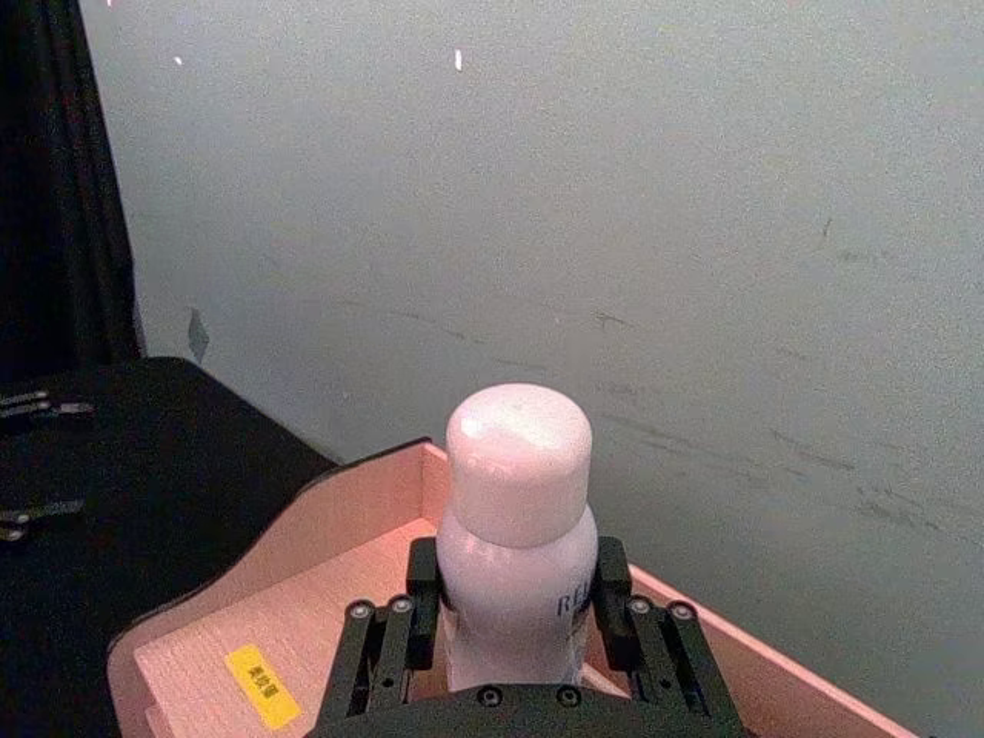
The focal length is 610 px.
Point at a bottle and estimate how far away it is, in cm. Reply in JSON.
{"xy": [517, 534], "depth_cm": 13.1}
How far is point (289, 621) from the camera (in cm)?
30.3
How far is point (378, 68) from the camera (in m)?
0.43
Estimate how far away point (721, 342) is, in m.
0.31
